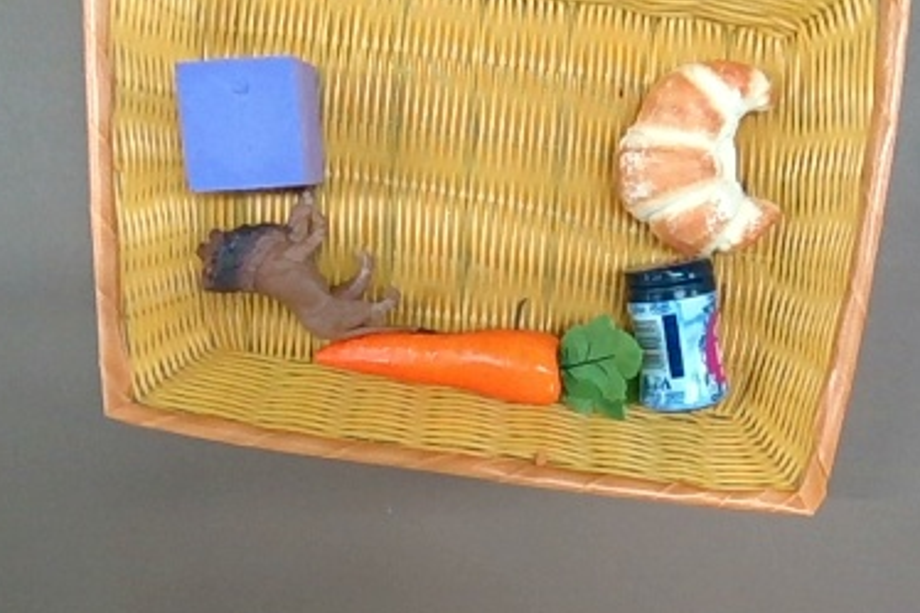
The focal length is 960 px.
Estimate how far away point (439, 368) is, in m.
0.54
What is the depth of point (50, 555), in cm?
59.7
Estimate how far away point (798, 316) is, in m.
0.52
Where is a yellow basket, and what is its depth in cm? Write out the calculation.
Pixel: (488, 28)
Edges: (90, 133), (879, 226)
Apparent size = √((879 − 90)² + (226 − 133)²) = 794 px
Actual size ≈ 39.2 cm
Depth = focal length × actual size / apparent size = 960 × 39.2 / 794 = 47.4 cm
